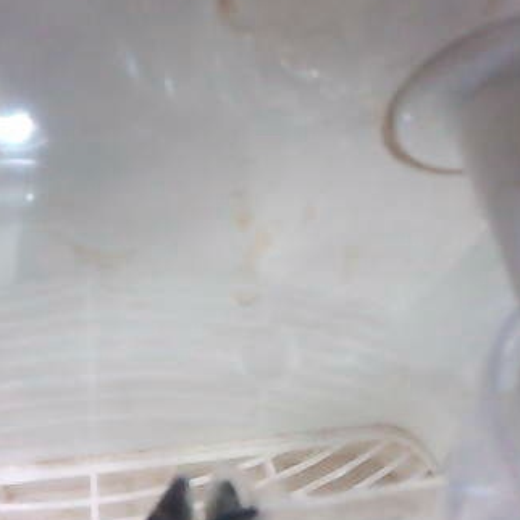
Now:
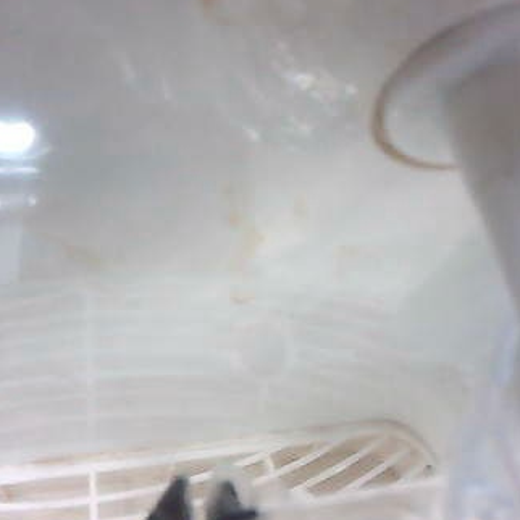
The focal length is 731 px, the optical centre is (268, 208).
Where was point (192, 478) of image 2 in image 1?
[193, 481]
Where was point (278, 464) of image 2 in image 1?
[279, 467]
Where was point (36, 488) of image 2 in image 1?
[37, 488]
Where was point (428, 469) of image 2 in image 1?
[429, 474]
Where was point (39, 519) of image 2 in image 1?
[40, 519]
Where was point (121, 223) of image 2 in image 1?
[132, 226]
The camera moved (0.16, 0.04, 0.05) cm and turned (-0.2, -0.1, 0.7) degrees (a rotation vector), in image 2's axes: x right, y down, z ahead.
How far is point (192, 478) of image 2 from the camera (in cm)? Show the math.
Match in image 1: (193, 481)
Lens distortion: small
Without the rotation = (193, 481) rotated by (0.2, 0.1, -0.7) degrees = (198, 479)
Shift in x = 198 - 192 = 6 px, too small to triangulate
Estimated depth ≈ 23.1 cm
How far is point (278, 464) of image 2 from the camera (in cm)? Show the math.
Match in image 1: (279, 467)
Lens distortion: small
Without the rotation = (279, 467) rotated by (0.2, 0.1, -0.7) degrees = (283, 464)
Shift in x = 283 - 278 = 5 px, too small to triangulate
Estimated depth ≈ 23.8 cm
